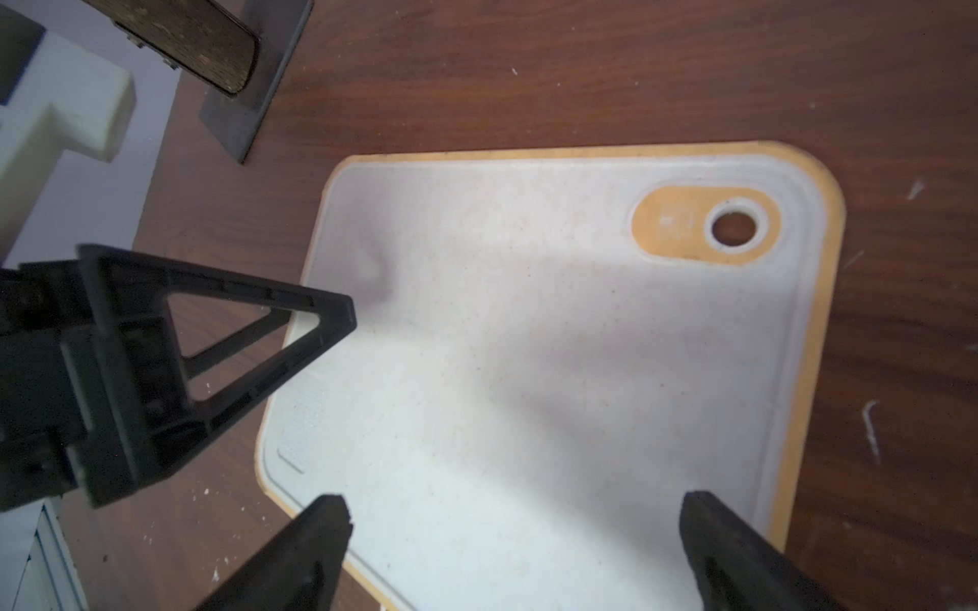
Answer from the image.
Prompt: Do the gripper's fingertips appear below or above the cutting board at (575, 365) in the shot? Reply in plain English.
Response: The gripper's fingertips appear below the cutting board at (575, 365) in the shot.

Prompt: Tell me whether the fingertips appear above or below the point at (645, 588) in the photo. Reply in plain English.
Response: In the photo, the fingertips are above the point at (645, 588).

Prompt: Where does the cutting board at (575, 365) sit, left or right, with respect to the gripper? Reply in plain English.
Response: For the cutting board, it's right.

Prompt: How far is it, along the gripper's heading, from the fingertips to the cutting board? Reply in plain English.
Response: I'd say 4.5 cm.

